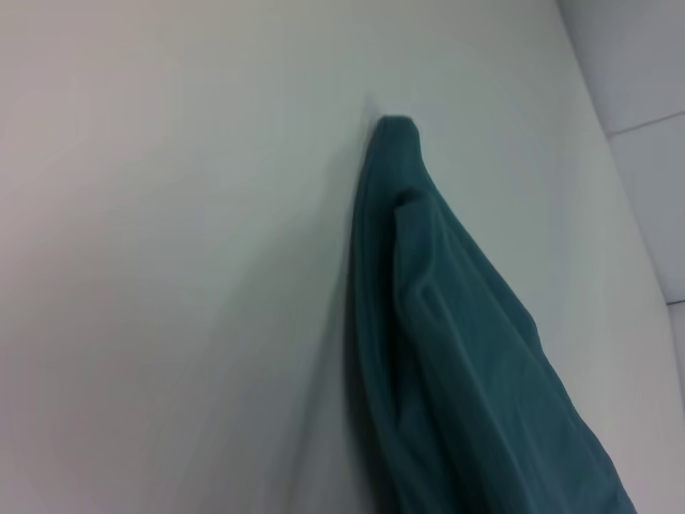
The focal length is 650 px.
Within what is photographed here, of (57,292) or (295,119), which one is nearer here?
(57,292)

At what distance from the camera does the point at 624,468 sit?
54.5 cm

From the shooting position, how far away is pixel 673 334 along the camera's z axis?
1076mm

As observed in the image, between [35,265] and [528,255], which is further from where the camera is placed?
[528,255]

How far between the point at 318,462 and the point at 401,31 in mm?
230

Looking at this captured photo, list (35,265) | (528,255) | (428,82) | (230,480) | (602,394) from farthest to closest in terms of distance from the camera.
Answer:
(602,394)
(528,255)
(428,82)
(230,480)
(35,265)

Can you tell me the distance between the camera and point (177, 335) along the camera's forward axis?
16.0 cm

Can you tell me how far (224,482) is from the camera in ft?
0.53

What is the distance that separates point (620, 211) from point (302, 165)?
76.3cm

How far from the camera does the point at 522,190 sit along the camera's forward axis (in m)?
0.48

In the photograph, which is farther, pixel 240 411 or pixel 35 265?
pixel 240 411

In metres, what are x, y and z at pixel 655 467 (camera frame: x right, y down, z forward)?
(0.326, 0.211, 0.670)

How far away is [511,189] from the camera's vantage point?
0.45 m

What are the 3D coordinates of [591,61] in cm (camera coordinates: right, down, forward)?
(33.2, -25.9, 85.6)

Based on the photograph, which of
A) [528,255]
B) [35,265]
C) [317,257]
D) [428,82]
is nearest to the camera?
[35,265]

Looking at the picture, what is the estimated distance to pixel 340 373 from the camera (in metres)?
0.22

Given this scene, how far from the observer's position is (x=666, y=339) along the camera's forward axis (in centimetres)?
99.5

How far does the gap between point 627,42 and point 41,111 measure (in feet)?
2.78

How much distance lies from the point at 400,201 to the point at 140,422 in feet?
0.51

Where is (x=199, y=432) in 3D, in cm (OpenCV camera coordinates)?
(-3.3, 4.2, 15.9)

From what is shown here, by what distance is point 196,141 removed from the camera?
0.18 m

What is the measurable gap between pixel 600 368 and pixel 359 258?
398 mm

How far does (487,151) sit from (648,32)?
1.757 feet
